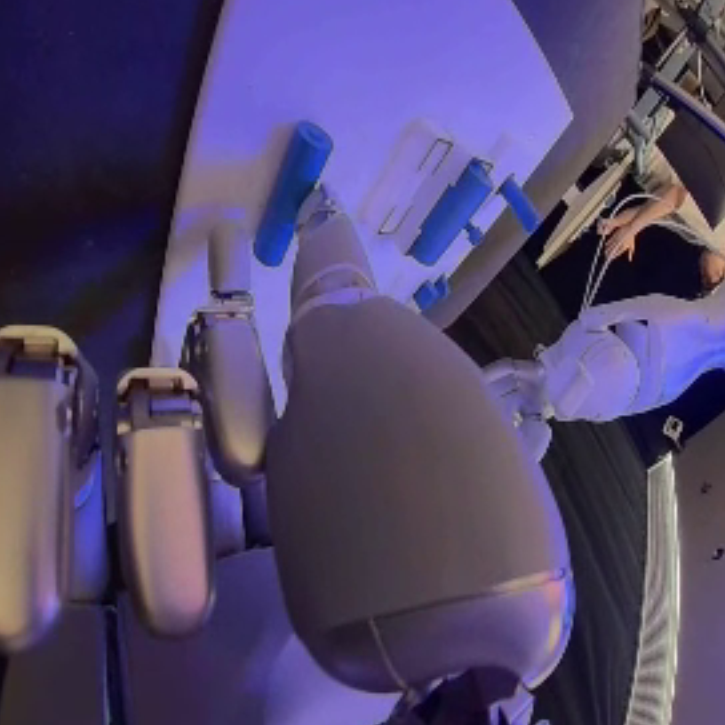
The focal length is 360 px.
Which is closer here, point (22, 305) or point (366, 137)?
point (22, 305)

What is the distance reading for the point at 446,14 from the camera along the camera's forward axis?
4.71 inches

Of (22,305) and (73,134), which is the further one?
(22,305)

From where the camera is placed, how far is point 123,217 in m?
0.097

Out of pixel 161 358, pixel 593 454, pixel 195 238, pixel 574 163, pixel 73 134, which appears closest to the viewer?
pixel 73 134

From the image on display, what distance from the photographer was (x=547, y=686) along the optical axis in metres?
1.037

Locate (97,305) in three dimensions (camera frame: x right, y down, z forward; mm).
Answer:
(-103, -17, 114)

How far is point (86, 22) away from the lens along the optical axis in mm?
50

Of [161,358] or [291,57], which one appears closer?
[291,57]

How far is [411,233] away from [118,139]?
0.171m

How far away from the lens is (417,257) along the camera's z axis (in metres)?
0.230

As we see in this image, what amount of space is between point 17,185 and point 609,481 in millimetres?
2423

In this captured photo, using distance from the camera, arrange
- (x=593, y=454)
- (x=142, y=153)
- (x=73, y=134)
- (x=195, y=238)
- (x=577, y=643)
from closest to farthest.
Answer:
(x=73, y=134) < (x=142, y=153) < (x=195, y=238) < (x=577, y=643) < (x=593, y=454)

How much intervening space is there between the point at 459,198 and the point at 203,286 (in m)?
0.147

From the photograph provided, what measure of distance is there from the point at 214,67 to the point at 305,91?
36 millimetres

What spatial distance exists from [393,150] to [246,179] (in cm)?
8.2

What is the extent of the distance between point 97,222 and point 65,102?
0.037 meters

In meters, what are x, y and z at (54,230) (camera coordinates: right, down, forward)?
(-0.093, -0.032, 0.080)

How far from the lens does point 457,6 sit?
11.9 cm

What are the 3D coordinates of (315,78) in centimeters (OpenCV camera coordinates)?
(-1.4, -7.7, 10.6)

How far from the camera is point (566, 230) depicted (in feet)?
5.090

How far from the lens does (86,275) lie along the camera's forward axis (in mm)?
101

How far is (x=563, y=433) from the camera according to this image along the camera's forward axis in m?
1.680
